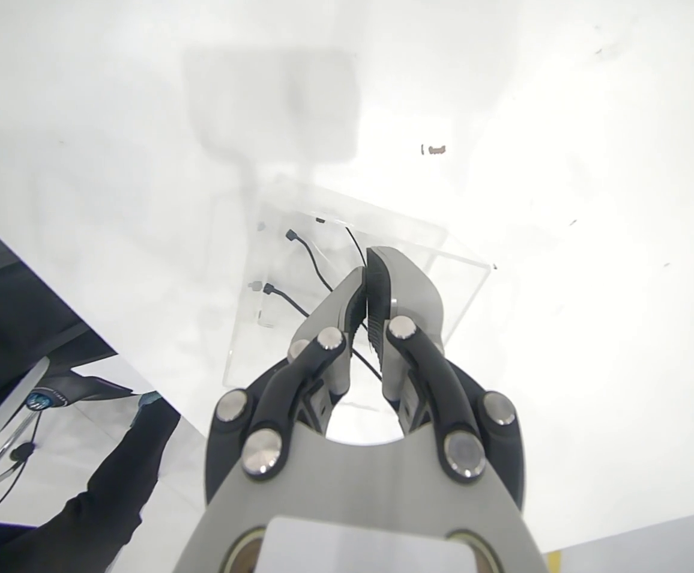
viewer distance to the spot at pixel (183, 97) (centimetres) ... 11.0
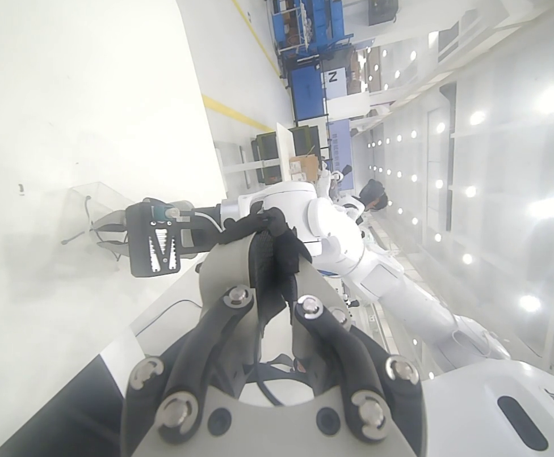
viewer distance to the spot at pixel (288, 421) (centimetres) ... 5.8
